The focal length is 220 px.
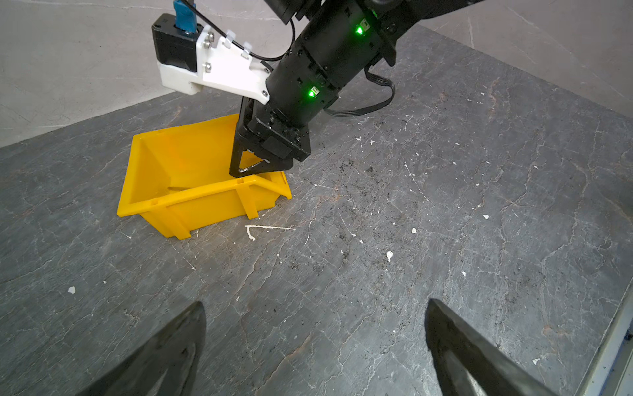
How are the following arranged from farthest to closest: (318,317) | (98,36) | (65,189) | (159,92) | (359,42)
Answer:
(159,92) → (98,36) → (65,189) → (318,317) → (359,42)

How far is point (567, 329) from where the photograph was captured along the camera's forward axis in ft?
0.804

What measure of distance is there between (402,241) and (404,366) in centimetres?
13.0

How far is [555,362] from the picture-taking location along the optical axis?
22.8 centimetres

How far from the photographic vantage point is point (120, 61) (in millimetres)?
420

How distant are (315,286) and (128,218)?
0.274 meters

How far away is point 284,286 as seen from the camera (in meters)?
0.263

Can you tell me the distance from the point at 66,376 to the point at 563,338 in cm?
51.1

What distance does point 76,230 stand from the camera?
29.5 cm

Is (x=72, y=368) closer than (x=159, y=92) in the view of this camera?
Yes

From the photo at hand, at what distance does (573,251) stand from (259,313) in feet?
1.360

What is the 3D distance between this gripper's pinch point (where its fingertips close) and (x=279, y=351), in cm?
17.3

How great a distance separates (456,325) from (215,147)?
1.143 feet

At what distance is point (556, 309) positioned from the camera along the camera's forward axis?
0.256m

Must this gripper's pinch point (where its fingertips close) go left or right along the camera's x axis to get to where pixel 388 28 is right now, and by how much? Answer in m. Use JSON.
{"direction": "right", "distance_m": 0.059}

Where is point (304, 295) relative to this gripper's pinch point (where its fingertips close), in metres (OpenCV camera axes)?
(-0.013, 0.063, 0.163)

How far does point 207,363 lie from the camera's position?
221mm

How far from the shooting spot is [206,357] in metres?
0.224

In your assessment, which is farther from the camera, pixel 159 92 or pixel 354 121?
pixel 159 92

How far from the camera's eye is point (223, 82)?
0.200m

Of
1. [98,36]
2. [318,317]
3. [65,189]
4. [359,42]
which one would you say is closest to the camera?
[359,42]

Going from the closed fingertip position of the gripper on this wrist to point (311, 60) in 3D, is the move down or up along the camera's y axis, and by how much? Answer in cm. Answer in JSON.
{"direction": "up", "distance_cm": 15.5}

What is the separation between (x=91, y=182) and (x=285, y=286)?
34.0 centimetres

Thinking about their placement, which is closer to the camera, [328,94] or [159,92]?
[328,94]

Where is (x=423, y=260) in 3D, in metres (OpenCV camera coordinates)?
(0.138, 0.083, 0.284)

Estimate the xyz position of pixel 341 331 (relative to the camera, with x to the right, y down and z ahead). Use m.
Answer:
(0.028, 0.141, 0.238)

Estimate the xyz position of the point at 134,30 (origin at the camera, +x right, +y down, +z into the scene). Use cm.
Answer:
(-33.8, -27.6, 40.9)
